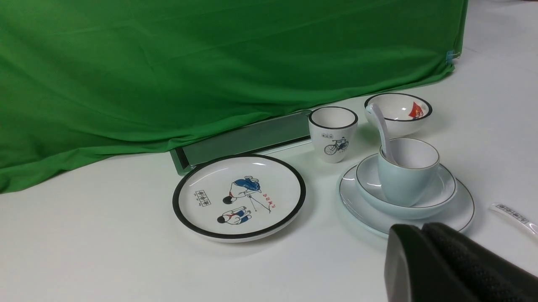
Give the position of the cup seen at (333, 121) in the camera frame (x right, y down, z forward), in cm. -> (10.4, -5.7, 62.3)
